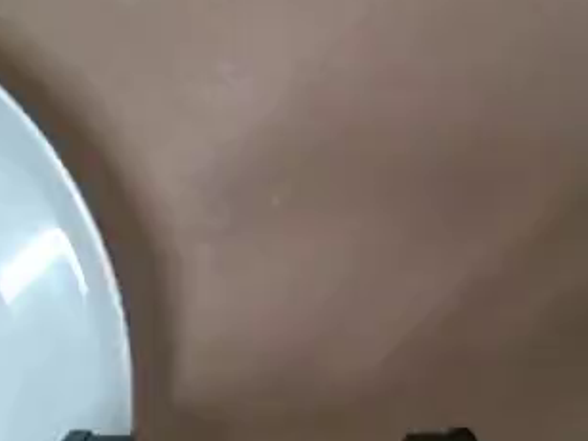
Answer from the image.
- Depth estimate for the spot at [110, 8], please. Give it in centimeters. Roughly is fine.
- Its depth is about 17 centimeters.
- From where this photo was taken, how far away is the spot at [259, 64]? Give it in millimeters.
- The spot at [259, 64] sits about 171 millimeters away.
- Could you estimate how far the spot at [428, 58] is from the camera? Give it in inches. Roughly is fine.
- It's 7 inches away.
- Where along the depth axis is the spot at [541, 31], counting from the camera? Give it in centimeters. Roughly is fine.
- Maybe 16 centimeters.
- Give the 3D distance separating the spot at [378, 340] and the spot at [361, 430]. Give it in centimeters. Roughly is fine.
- About 2 centimeters apart.
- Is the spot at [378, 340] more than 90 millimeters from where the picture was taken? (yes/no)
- yes
